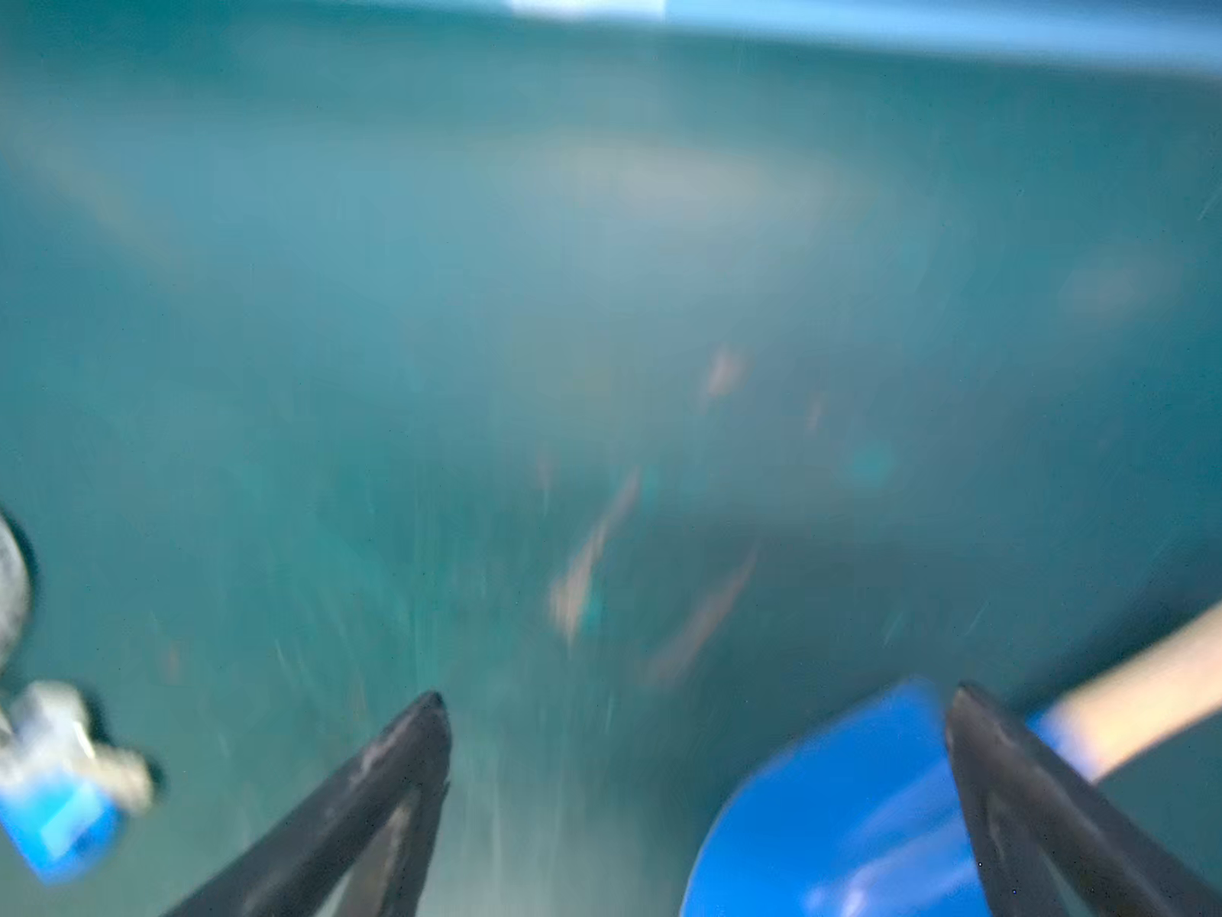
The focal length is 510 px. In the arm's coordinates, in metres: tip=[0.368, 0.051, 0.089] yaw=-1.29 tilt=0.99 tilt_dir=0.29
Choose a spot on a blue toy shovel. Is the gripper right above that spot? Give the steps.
Blue toy shovel: pixel (839, 809)
Where the gripper would land: (685, 722)
Offset right in the picture ~ 0.041 m
Offset up in the picture ~ -0.019 m
Picture right, in the arm's axes = (cos(yaw), sin(yaw)) = (cos(-1.29), sin(-1.29)) = (0.277, -0.961)
Picture up, in the arm's axes = (-sin(yaw), cos(yaw)) = (0.961, 0.277)
Move = offset right * picture right + offset up * picture up = 0.041 * (0.277, -0.961) + (-0.019) * (0.961, 0.277) = (-0.007, -0.045) m
New position = tip + move = (0.368, 0.051) + (-0.007, -0.045) = (0.361, 0.006) m
Distance to move = sqrt((-0.007)**2 + (-0.045)**2) = 0.046 m
Lined up (within 0.02 m)? 0.046 >= 0.02, so no
